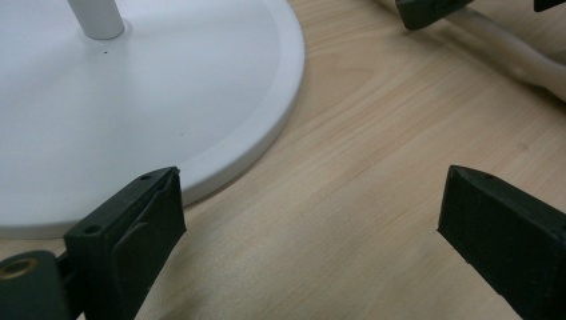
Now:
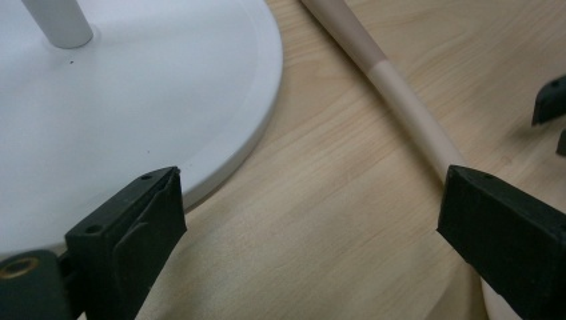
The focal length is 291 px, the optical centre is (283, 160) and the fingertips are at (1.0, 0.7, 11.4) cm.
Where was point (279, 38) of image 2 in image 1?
[301, 34]
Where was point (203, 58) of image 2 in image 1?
[229, 50]
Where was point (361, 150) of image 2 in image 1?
[382, 135]
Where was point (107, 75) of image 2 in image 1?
[139, 65]
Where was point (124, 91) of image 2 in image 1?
[156, 80]
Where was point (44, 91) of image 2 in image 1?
[81, 79]
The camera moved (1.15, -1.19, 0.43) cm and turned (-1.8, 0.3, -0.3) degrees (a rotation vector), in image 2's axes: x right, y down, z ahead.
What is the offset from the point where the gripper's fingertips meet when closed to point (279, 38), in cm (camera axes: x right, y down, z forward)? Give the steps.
Same point in image 1: (301, 34)
Lens distortion: small
With the camera's turn undone = (301, 34) rotated by (1.8, -0.3, 0.3) degrees = (300, 23)
Shift in x = 300 - 279 = 21 px
Pixels from centre = 300 - 283 = 17 px
Depth = (focal length × move right - pixels from centre × move ahead) / shift = (291 × 1.15 - 17 × 0.43) / 21 = (334.65 - 7.31) / 21 = 327.34 / 21 = 15.6 cm
Right of the camera = (x - centre x) × depth / focal length = (279 - 283) × 15.6 / 291 = -0.2 cm
Down from the camera = (y - centre y) × depth / focal length = (38 - 160) × 15.6 / 291 = -6.5 cm
From the fingertips = (right, down, depth) - fingertips = (-0.2, -6.5, 15.6) - (1.0, 0.7, 11.4) = (-1.2, -7.2, 4.2) cm
Between the fingers? no
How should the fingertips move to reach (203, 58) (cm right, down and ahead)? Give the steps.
Same point in image 1: (229, 50)
Lens distortion: small
With the camera's turn undone = (229, 50) rotated by (1.8, -0.3, 0.3) degrees = (227, 39)
Shift in x = 227 - 203 = 24 px
Pixels from centre = 227 - 283 = -56 px
Depth = (focal length × move right - pixels from centre × move ahead) / shift = (291 × 1.15 - (-56) × 0.43) / 24 = (334.65 - (-24.08)) / 24 = 358.73 / 24 = 14.9 cm
Right of the camera = (x - centre x) × depth / focal length = (203 - 283) × 14.9 / 291 = -4.1 cm
Down from the camera = (y - centre y) × depth / focal length = (58 - 160) × 14.9 / 291 = -5.2 cm
From the fingertips = (right, down, depth) - fingertips = (-4.1, -5.2, 14.9) - (1.0, 0.7, 11.4) = (-5.1, -5.9, 3.5) cm
Between the fingers? no
